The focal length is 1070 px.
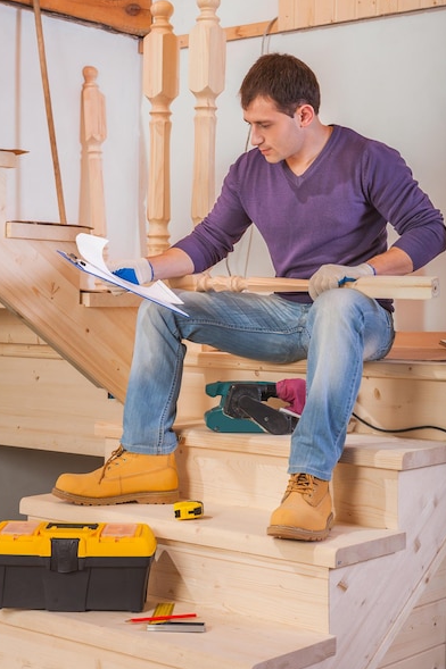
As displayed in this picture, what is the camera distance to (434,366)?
2.46 m

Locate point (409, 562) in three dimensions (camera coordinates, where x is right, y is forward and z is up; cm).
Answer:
(40, 230, -49)

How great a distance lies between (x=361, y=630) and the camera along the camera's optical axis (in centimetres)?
216

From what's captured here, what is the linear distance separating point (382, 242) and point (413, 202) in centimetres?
21

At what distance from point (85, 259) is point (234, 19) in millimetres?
1972

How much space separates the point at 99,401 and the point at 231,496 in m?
1.34

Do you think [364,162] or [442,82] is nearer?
[364,162]

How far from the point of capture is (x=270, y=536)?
7.04 feet

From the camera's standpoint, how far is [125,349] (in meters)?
3.22

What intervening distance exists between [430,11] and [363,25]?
26cm

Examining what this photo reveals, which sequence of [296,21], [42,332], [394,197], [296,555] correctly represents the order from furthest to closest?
1. [296,21]
2. [42,332]
3. [394,197]
4. [296,555]

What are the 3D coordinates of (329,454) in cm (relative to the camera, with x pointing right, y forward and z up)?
(22, 217, -24)

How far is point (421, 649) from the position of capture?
2742 mm

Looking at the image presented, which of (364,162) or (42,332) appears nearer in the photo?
(364,162)

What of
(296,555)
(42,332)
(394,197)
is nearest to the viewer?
(296,555)

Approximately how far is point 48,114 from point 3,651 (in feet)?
6.93

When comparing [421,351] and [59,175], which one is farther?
[59,175]

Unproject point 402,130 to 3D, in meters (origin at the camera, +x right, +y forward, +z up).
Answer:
(0.59, 3.50, 0.67)

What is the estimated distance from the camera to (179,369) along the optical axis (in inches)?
98.9

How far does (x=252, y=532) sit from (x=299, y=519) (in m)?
0.15

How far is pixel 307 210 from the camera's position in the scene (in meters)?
2.59

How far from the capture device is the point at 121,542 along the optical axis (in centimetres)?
218

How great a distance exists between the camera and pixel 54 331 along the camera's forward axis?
3027 mm
